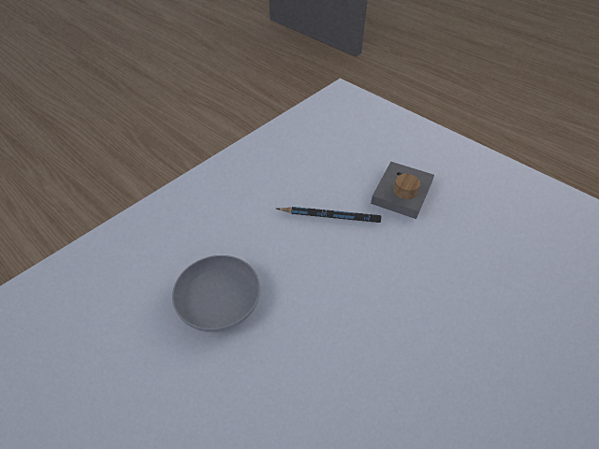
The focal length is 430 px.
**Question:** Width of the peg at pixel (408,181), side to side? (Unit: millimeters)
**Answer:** 31

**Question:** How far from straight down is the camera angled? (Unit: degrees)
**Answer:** 41

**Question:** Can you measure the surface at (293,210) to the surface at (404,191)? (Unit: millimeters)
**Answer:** 145

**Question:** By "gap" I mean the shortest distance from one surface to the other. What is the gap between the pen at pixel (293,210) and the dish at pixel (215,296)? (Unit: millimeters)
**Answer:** 100

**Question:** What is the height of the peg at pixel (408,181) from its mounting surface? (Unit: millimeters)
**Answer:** 16

